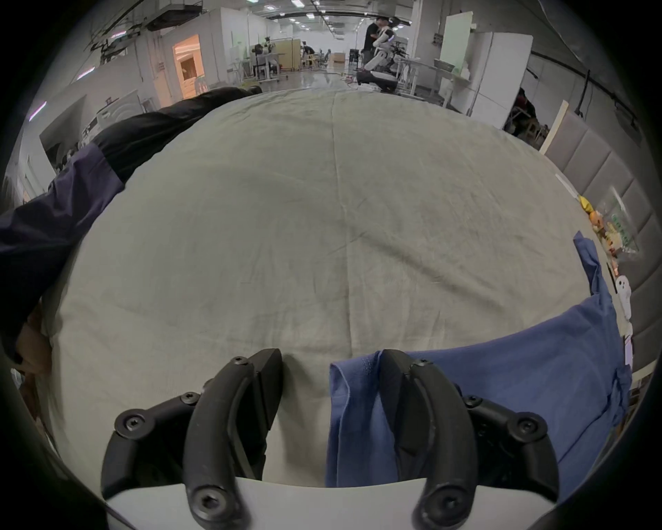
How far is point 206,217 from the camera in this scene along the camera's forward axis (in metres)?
0.160

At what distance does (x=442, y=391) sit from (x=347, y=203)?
154 mm

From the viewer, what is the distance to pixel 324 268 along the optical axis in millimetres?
134

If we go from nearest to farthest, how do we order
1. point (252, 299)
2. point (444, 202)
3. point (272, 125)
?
point (252, 299)
point (444, 202)
point (272, 125)

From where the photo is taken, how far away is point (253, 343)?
0.351 feet

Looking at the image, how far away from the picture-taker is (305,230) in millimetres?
151

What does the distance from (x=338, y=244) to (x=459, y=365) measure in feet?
0.422

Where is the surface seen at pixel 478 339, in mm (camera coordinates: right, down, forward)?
(106, 53, 109)

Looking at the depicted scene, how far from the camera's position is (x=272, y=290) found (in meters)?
0.125

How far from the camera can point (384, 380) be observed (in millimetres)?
100

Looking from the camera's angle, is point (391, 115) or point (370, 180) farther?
point (391, 115)

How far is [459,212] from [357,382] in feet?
0.609

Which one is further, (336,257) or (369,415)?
(336,257)

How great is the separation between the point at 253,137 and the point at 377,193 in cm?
22.5

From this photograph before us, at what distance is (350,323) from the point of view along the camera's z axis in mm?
116

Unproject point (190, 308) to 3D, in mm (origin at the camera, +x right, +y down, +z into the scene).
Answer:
(-101, 30, 115)

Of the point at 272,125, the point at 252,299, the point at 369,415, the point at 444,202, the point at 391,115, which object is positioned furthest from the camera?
the point at 391,115

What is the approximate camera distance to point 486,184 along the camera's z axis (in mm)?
211

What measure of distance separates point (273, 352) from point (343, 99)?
558 mm

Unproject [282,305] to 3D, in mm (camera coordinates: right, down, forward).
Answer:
(-31, 25, 120)

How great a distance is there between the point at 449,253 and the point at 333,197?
0.370 feet

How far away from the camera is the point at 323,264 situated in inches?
5.36

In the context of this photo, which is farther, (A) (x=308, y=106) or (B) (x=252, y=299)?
(A) (x=308, y=106)
